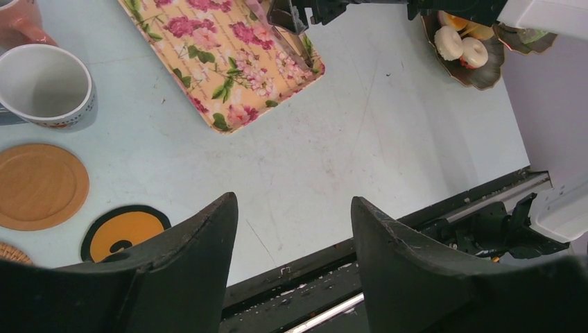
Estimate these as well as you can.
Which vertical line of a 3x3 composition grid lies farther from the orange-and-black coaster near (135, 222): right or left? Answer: Right
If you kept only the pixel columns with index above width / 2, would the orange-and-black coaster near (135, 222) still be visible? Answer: No
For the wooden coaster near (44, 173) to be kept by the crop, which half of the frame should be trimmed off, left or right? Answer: Right
